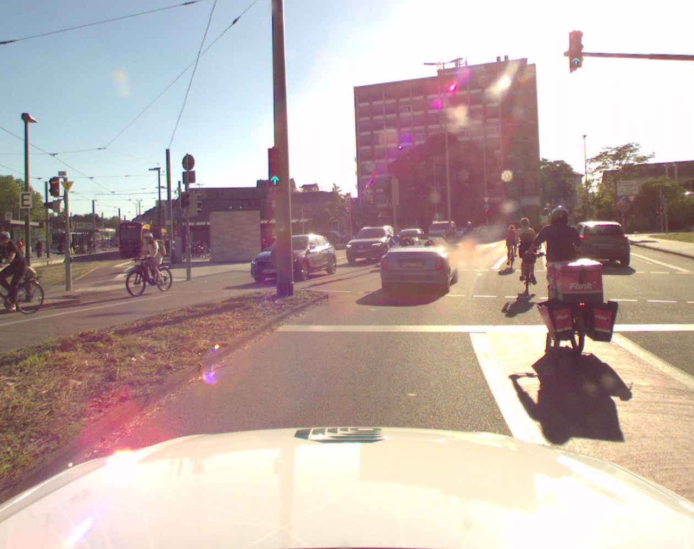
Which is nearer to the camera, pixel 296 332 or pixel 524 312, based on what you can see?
pixel 296 332

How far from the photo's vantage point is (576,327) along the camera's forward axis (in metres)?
6.37

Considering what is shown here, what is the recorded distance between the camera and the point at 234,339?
276 inches

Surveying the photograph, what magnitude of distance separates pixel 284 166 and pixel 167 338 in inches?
211

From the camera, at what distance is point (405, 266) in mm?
12570

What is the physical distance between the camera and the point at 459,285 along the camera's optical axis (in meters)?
14.4

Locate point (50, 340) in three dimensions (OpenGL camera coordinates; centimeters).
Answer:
(-393, -84, -701)

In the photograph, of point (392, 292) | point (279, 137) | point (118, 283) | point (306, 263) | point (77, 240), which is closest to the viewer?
point (279, 137)

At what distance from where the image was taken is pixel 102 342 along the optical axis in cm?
656

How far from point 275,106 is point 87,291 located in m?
8.99

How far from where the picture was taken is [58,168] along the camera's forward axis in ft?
51.9

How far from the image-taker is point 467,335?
25.8 ft

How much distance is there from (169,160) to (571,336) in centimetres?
3107

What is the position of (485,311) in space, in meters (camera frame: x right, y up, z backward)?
(2.51, -0.64, -10.02)

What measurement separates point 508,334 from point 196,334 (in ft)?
14.6

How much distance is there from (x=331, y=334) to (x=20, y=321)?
6636 millimetres

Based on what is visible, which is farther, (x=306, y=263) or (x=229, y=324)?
(x=306, y=263)

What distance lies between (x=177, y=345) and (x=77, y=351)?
1.12 m

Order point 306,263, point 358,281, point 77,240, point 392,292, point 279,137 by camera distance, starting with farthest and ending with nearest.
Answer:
1. point 77,240
2. point 306,263
3. point 358,281
4. point 392,292
5. point 279,137

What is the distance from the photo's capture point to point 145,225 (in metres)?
50.9

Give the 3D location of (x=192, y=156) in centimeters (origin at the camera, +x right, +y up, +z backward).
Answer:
(-573, 428, -1906)

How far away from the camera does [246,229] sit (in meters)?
29.4

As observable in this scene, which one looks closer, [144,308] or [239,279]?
[144,308]
